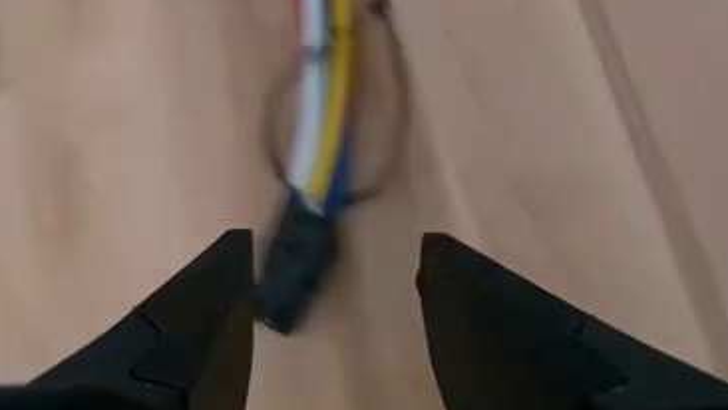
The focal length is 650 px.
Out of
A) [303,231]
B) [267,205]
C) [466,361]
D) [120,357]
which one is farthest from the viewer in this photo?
[267,205]

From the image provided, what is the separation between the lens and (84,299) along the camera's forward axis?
185 millimetres

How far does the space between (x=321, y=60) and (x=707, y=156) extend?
10.2cm

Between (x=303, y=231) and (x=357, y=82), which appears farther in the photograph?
(x=357, y=82)

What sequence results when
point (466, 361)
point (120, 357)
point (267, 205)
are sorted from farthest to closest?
point (267, 205) → point (466, 361) → point (120, 357)

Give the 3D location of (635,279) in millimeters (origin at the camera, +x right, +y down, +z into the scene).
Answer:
(66, 18, 170)

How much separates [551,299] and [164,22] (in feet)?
0.533

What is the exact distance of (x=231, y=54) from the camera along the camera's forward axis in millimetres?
195

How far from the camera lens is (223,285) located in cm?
8.2

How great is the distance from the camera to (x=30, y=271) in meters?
0.189

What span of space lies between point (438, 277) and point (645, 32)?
12.2 cm

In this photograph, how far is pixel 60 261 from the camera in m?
0.189

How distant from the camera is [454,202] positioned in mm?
179

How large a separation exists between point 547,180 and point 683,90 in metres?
0.042

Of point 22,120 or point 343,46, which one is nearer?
point 343,46

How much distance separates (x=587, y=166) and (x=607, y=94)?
21 millimetres

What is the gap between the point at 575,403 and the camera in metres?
0.065

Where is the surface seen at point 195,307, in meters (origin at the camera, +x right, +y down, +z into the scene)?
(-0.020, 0.012, 0.075)

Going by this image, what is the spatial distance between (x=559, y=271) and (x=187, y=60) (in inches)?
4.90

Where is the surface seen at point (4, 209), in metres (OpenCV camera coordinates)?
(-0.115, 0.002, 0.194)

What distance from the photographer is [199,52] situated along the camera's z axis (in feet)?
0.646

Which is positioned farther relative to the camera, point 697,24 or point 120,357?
point 697,24

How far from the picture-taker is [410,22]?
19.0 cm
